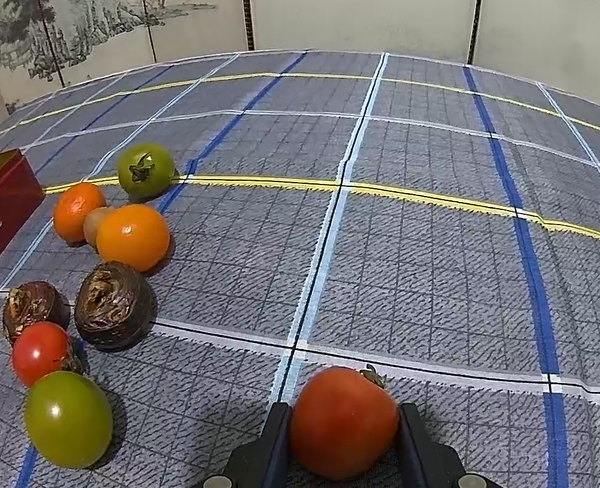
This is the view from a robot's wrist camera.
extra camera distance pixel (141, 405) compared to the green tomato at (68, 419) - 0.032 m
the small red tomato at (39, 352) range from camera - 0.122 m
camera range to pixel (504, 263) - 0.164 m
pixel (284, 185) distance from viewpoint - 0.223 m
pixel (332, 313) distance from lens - 0.151 m
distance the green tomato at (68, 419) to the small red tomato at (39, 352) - 0.044 m
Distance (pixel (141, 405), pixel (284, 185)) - 0.146 m
